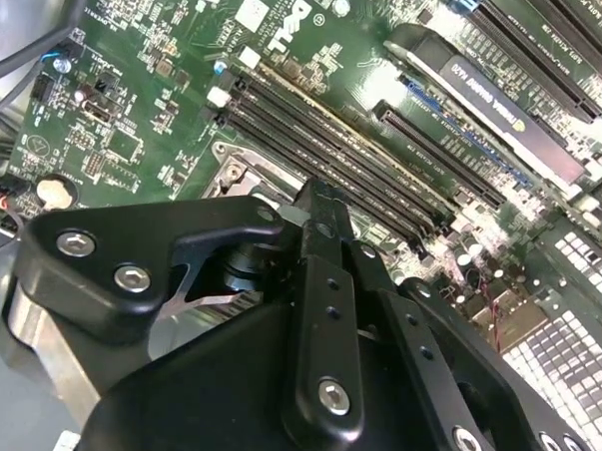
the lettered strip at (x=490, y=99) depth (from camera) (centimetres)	13.6
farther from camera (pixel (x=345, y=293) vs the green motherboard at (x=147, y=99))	green motherboard at (x=147, y=99)
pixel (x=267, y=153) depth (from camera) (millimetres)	219
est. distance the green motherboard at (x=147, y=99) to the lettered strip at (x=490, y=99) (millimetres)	162
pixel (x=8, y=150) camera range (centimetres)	23.1
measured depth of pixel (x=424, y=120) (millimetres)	209
